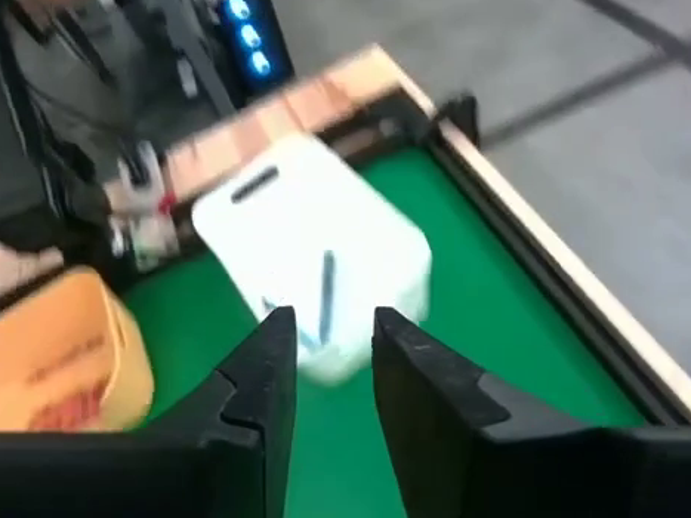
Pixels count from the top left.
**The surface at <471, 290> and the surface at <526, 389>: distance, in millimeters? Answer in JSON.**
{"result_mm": 91}

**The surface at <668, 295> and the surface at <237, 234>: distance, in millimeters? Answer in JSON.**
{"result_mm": 1113}

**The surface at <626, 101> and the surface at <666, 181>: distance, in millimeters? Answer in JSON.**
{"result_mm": 318}

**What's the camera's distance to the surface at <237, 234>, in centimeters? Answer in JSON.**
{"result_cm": 44.1}

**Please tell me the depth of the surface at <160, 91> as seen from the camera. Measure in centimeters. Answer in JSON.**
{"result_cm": 194.6}

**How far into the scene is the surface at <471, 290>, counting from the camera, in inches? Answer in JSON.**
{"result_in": 16.7}

